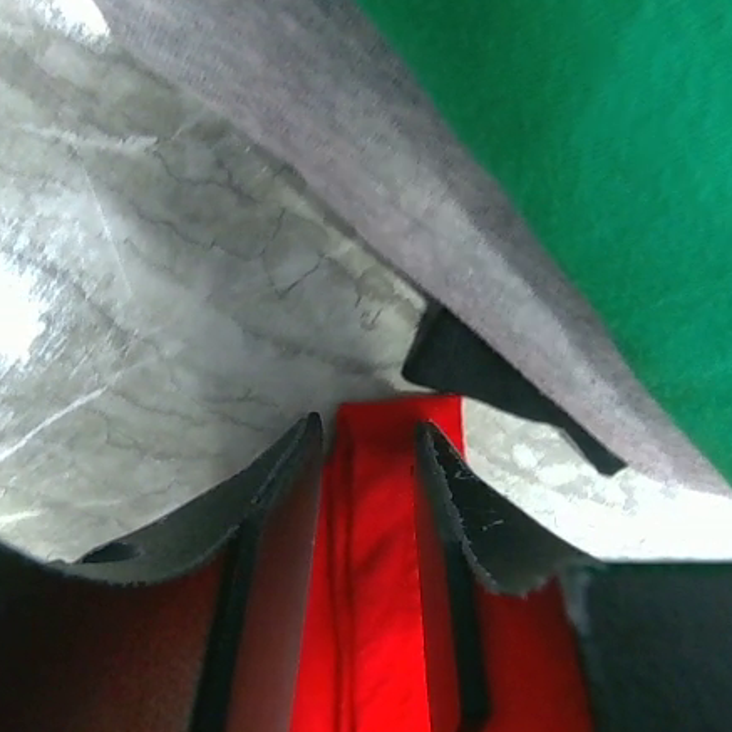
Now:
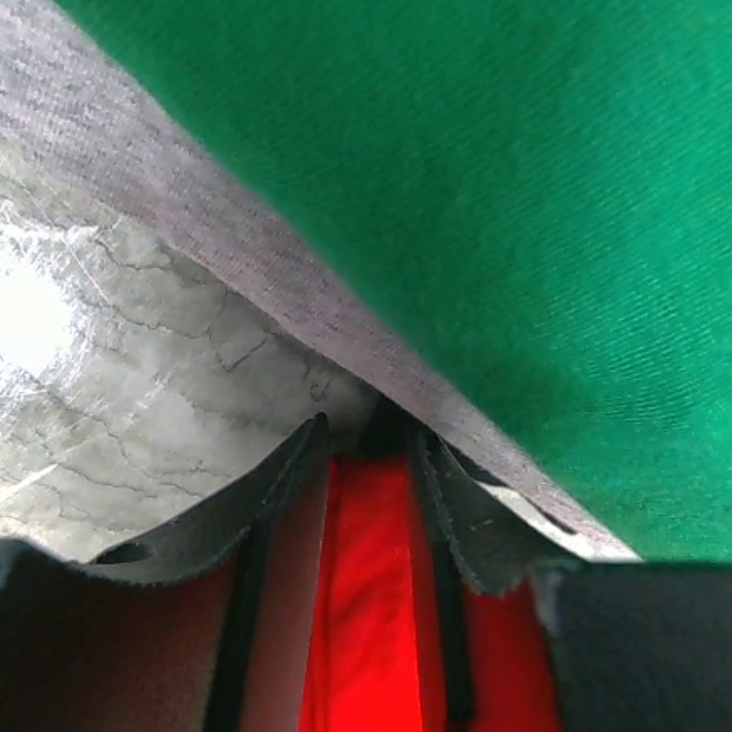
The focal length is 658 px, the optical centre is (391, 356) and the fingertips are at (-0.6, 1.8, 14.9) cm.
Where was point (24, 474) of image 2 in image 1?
[72, 397]
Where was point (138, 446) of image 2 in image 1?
[187, 372]
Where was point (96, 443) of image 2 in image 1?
[145, 367]
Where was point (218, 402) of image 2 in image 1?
[269, 328]
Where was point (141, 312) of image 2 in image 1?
[196, 230]
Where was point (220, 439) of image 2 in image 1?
[269, 367]
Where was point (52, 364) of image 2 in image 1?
[105, 281]
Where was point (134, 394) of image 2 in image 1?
[186, 316]
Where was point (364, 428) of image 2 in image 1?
[409, 360]
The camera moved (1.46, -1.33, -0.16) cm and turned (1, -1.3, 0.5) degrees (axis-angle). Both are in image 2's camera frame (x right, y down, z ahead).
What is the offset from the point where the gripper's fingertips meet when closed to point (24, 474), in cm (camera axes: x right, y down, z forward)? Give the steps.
Same point in image 1: (72, 397)
Lens distortion: small
With the camera's turn undone = (72, 397) rotated by (-1, 1.3, -0.5) degrees = (90, 411)
Disparity in x = 90 - 24 = 66 px
Pixels from centre = 90 - 391 = -301 px
Depth = (focal length * move right - pixels from centre * move ahead) / disparity = (658 * 1.46 - (-301) * (-0.16)) / 66 = (960.68 - 48.16) / 66 = 912.52 / 66 = 13.8 cm
Right of the camera = (x - centre x) * depth / focal length = (24 - 391) * 13.8 / 658 = -7.7 cm
Down from the camera = (y - centre y) * depth / focal length = (474 - 356) * 13.8 / 658 = 2.5 cm
From the fingertips = (right, down, depth) - fingertips = (-7.7, 2.5, 13.8) - (-0.6, 1.8, 14.9) = (-7.1, 0.7, -1.1) cm
Is that point where the fingertips would close? no
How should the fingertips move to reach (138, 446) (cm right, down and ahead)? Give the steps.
Same point in image 1: (187, 372)
Lens distortion: small
With the camera's turn undone = (187, 372) rotated by (-1, 1.3, -0.5) degrees = (203, 385)
Disparity in x = 203 - 138 = 65 px
Pixels from centre = 203 - 391 = -188 px
Depth = (focal length * move right - pixels from centre * move ahead) / disparity = (658 * 1.46 - (-188) * (-0.16)) / 65 = (960.68 - 30.08) / 65 = 930.6 / 65 = 14.3 cm
Right of the camera = (x - centre x) * depth / focal length = (138 - 391) * 14.3 / 658 = -5.5 cm
Down from the camera = (y - centre y) * depth / focal length = (446 - 356) * 14.3 / 658 = 2.0 cm
From the fingertips = (right, down, depth) - fingertips = (-5.5, 2.0, 14.3) - (-0.6, 1.8, 14.9) = (-4.9, 0.2, -0.6) cm
Is that point where the fingertips would close? maybe
